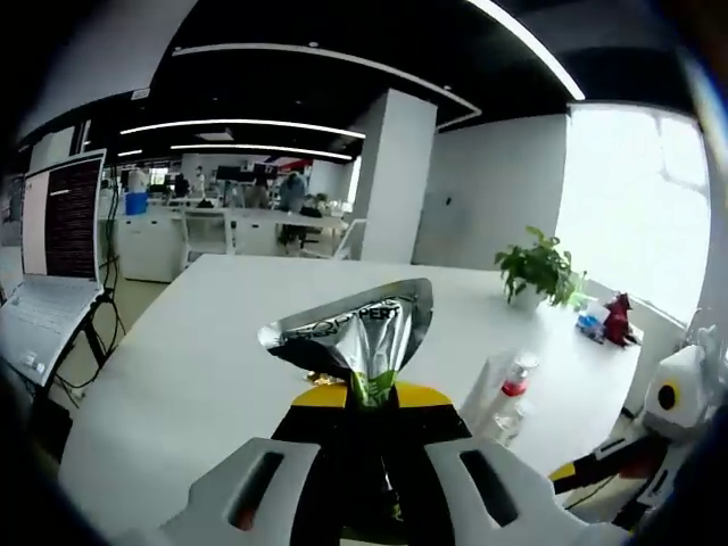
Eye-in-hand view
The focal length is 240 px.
Operator: Is the separation between the crinkled silver foil sachet near (353, 332) and the camera under 22 centimetres?
Robot: yes
Operator: How far apart are the crinkled silver foil sachet near (353, 332) and the surface at (494, 411) in real space, point to point? Give it in centimeters. Leave out the unit.
Robot: 24.3
Operator: Is the surface at (522, 134) farther from the camera than the surface at (312, 319)?
Robot: yes
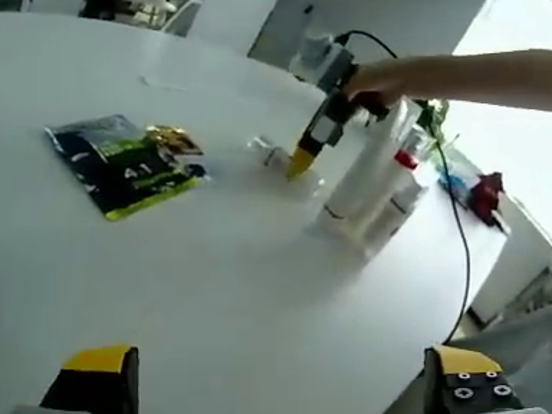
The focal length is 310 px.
Operator: Is the separation between the sachets near (122, 158) and the camera under 60 centimetres?
Robot: yes
Operator: How far apart are the shorter red-capped bottle near (398, 187) and the tall white bottle near (361, 164) in real space, point to point? Give it in centimeters. Leave out the unit.
Robot: 5.9
Operator: Is the surface at (178, 314) farther from the camera than the shorter red-capped bottle near (398, 187)?
Robot: no
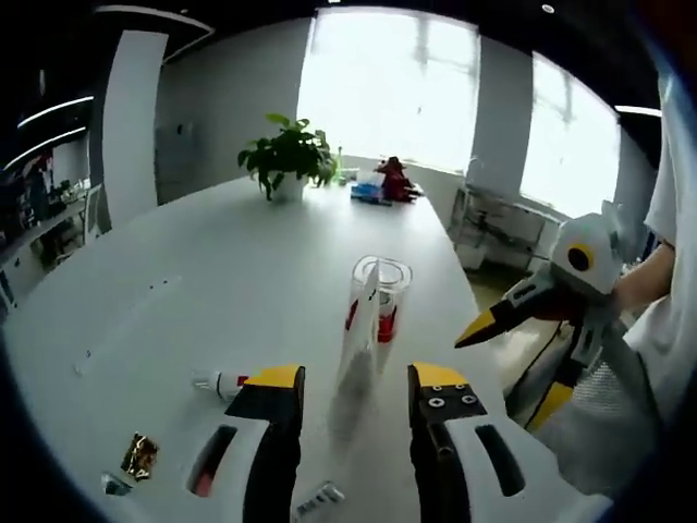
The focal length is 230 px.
Operator: Is the separation between the white desk near (196, 294) and the camera under 56 centimetres?
Robot: yes
Operator: How far apart are the small tube near (218, 382) and the potted plant near (286, 159) in real space, point to point? Give it in centimeters. Leave out the unit.
Robot: 74.6
Operator: Is the surface at (243, 241) farther from the camera than the small tube near (218, 382)?
Robot: yes
